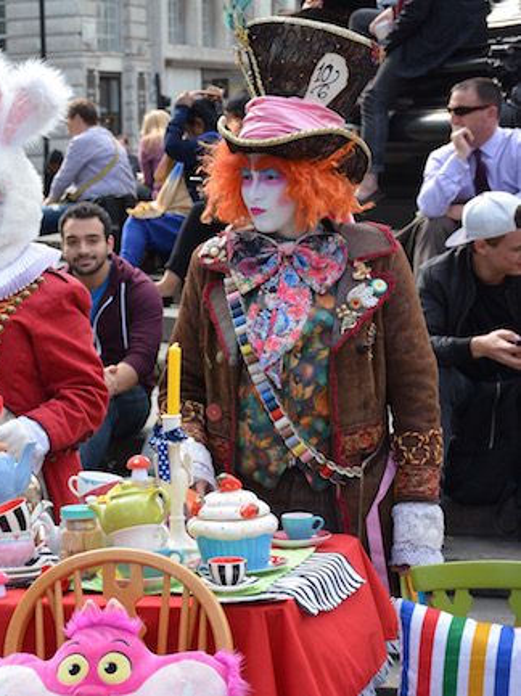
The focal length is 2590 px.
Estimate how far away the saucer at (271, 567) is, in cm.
593.5
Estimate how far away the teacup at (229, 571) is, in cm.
566.1
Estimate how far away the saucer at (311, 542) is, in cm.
637.9
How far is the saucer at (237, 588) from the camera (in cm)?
564.4
